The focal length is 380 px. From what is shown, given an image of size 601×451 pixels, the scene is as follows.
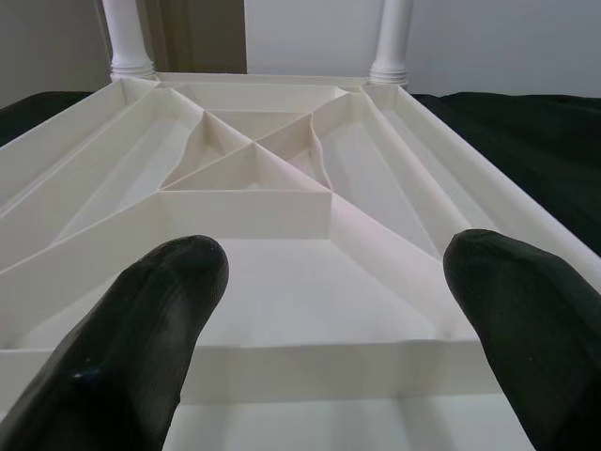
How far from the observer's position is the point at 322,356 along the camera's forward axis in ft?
0.446

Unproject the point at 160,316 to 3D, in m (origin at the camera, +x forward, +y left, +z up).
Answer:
(0.066, 0.024, -0.016)

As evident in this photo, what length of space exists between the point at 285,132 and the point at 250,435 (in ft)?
0.833

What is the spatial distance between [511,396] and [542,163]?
1.085 ft

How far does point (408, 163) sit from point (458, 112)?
210 millimetres

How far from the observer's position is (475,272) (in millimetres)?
87

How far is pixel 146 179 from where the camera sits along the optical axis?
30.6cm

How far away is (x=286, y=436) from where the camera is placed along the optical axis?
13.9 cm

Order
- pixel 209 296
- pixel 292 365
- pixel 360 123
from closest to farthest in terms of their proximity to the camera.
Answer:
1. pixel 209 296
2. pixel 292 365
3. pixel 360 123

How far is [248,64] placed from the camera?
20.50 inches

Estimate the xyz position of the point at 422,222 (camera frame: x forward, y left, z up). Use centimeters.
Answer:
(25.6, -7.9, 0.2)

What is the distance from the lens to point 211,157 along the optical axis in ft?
1.087

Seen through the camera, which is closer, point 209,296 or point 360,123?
point 209,296

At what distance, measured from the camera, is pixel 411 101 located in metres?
0.438

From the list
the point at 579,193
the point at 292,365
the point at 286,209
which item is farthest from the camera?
the point at 579,193

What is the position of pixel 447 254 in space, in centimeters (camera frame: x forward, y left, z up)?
(10.0, -3.8, -0.8)

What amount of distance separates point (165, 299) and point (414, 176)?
243 millimetres

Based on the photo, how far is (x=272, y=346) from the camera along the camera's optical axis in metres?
0.132

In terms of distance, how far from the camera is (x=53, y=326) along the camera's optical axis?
178mm

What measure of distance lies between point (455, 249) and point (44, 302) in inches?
7.14

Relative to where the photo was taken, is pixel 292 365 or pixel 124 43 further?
pixel 124 43

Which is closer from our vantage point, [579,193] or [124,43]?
[579,193]

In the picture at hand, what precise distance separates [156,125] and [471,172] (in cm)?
31.8
